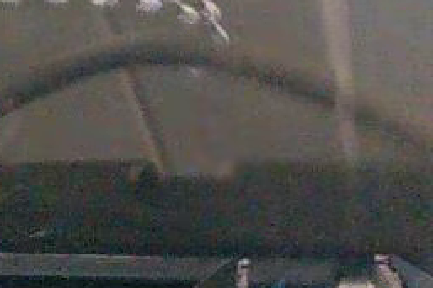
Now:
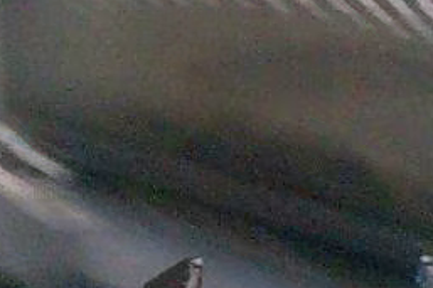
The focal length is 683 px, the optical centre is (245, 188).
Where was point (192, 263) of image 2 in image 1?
on the gripper
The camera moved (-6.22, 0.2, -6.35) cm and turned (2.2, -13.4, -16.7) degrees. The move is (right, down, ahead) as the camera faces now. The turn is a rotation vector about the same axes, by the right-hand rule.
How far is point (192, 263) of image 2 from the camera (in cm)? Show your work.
Match in image 1: it moves with the camera, so can't triangulate
Depth ≈ 10.5 cm
